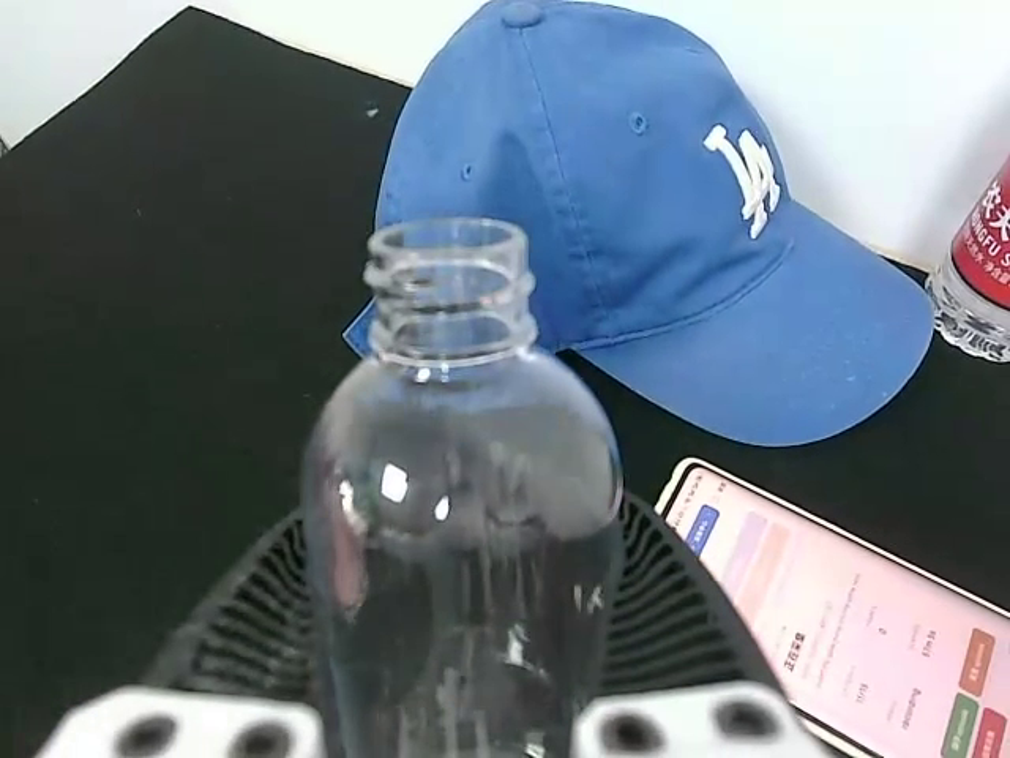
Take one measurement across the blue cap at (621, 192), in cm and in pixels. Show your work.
Actual size ≈ 22.3 cm
Edge pixels: (432, 60), (899, 388)
Size in pixels = √((899 − 432)² + (388 − 60)²) = 571 px
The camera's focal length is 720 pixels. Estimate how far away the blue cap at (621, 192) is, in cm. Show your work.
Distance from the camera = focal length × actual size / size in pixels = 720 × 22.3 / 571 = 28.1 cm
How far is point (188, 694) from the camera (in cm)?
7.9
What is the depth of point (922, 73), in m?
0.31
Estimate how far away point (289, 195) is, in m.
0.38
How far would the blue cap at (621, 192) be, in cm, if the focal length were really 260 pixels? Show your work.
Distance from the camera = focal length × actual size / size in pixels = 260 × 22.3 / 571 = 10.2 cm
